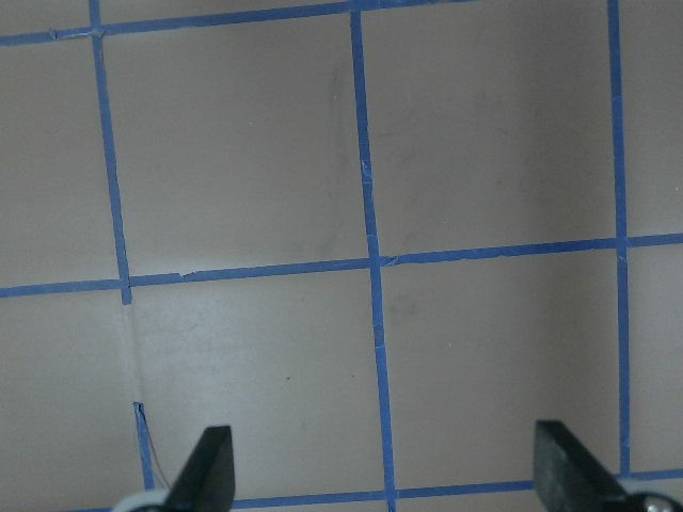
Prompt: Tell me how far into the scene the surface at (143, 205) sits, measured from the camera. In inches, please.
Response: 18.9 in

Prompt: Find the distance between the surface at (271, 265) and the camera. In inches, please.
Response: 19.1 in

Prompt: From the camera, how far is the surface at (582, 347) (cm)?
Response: 48.8 cm

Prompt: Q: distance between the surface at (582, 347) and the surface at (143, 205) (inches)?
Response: 17.7 in

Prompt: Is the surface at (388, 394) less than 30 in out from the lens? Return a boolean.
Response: True

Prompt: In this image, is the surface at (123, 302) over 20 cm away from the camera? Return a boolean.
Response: True

